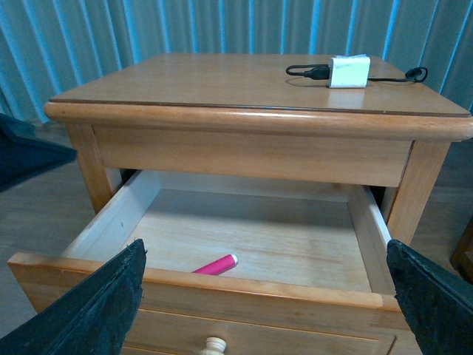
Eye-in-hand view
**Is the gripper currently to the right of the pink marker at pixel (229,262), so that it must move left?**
Yes.

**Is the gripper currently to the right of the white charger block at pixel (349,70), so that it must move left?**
No.

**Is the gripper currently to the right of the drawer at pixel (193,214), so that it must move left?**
Yes.

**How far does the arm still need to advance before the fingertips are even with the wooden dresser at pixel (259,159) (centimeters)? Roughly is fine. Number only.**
23

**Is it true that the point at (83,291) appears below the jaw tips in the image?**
Yes.

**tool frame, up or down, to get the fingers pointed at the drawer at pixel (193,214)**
down

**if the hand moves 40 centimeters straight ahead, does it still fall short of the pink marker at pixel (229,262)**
No.

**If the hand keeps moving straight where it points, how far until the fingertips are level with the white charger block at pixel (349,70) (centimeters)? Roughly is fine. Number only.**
30

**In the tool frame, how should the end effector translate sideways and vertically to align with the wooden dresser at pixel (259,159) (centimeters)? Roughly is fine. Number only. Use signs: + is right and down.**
2, 8

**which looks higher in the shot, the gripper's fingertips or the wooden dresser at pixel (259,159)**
The wooden dresser at pixel (259,159).

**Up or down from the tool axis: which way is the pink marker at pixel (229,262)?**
down

